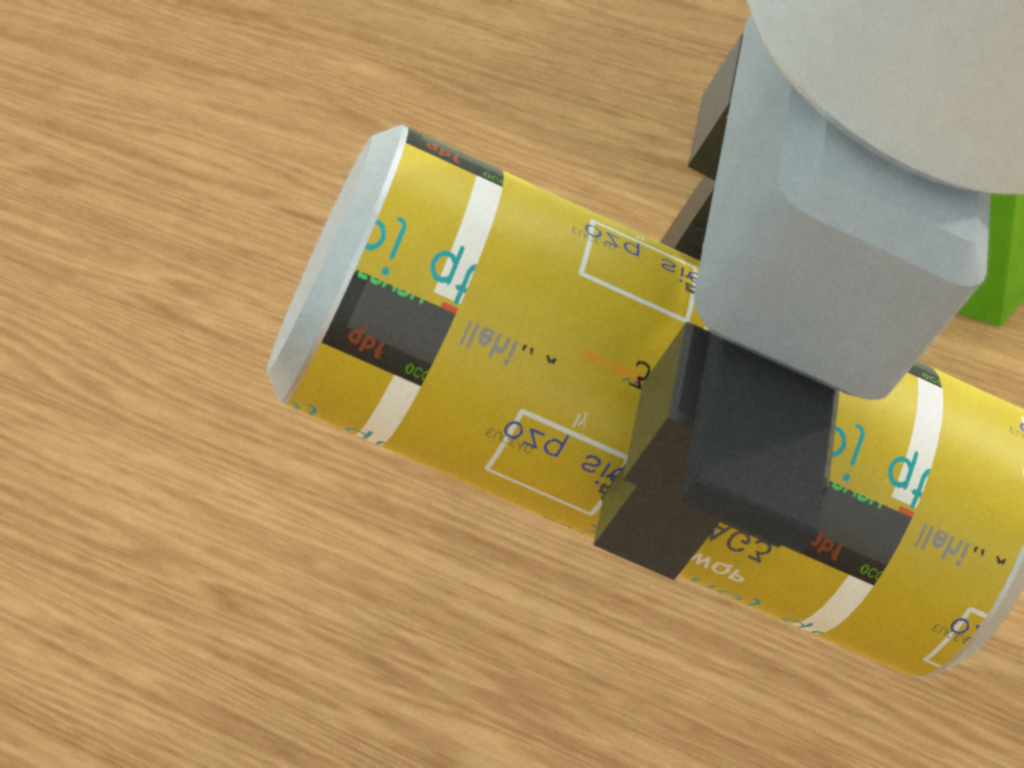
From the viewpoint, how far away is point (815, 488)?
32.6cm

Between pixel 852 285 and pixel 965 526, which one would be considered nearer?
pixel 852 285

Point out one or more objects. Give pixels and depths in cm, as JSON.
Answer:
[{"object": "can", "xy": [552, 367], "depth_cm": 37.2}]

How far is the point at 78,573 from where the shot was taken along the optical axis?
6.387 feet

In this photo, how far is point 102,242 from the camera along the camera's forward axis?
94.19 inches

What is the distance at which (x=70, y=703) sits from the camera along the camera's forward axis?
1.814m

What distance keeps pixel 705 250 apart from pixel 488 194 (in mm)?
52

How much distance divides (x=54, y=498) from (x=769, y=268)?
69.87 inches

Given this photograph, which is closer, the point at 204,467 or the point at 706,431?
the point at 706,431

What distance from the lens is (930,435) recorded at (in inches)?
15.20

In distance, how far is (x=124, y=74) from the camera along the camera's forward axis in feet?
8.878

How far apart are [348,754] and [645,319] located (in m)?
1.423

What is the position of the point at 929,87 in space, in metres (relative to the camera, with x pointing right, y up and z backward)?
(0.057, 0.041, -0.308)

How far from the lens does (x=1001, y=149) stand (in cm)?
31.5

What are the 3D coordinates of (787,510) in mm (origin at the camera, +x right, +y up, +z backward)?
(39, -18, -321)

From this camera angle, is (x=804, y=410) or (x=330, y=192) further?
(x=330, y=192)

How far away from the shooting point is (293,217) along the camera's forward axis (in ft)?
7.954

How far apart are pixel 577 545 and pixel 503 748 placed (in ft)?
0.839
